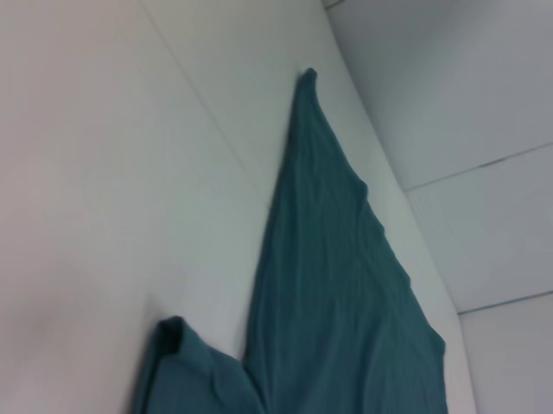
Q: Which is nearer to the camera, would you say: the shirt at (337, 285) or the spot at pixel (230, 382)?
A: the spot at pixel (230, 382)
Q: What distance is the spot at pixel (76, 114) from the camera at?
A: approx. 24.2 centimetres
Q: How far away does the spot at pixel (472, 90) sit from the point where this was shot?
A: approx. 91.6 centimetres
Q: depth from camera for the spot at pixel (50, 364)
A: approx. 18.8 centimetres
